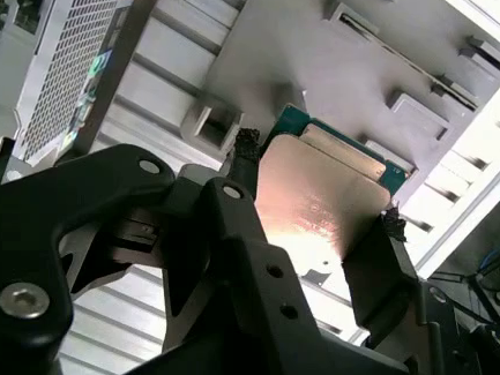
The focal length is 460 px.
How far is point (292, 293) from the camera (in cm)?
8.2
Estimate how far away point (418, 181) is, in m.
0.43
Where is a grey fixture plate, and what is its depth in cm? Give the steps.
Location: (283, 44)
Endpoints: (245, 5), (469, 123)
Size in pixels = √((469 - 245)² + (123 - 5)²) = 253 px
True size ≈ 21.5 cm
Depth = focal length × true size / size in pixels = 460 × 21.5 / 253 = 39.1 cm
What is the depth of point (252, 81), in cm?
38.5
